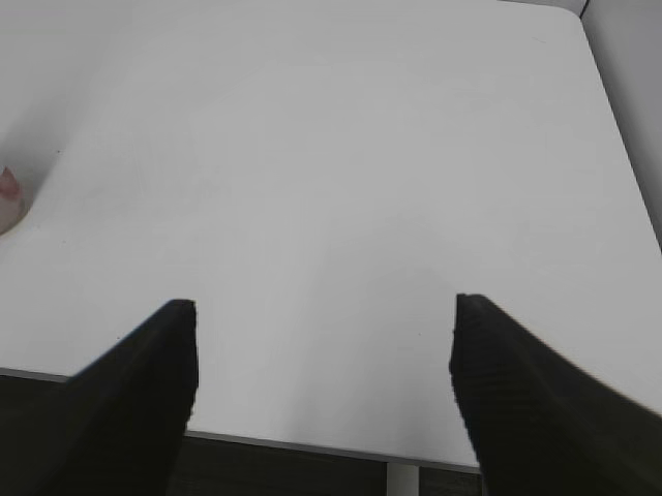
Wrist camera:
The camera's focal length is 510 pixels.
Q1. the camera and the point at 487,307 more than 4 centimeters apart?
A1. yes

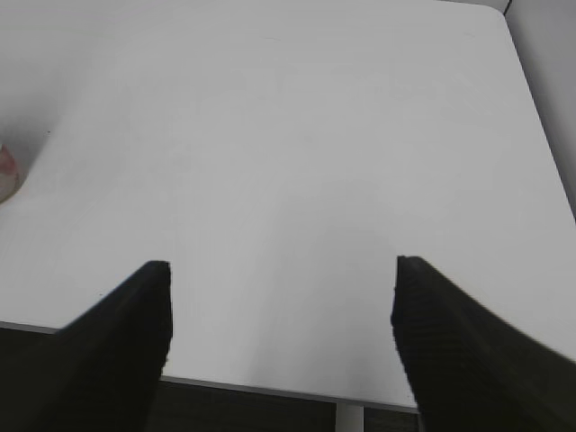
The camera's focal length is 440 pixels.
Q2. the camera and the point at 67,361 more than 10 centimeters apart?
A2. no

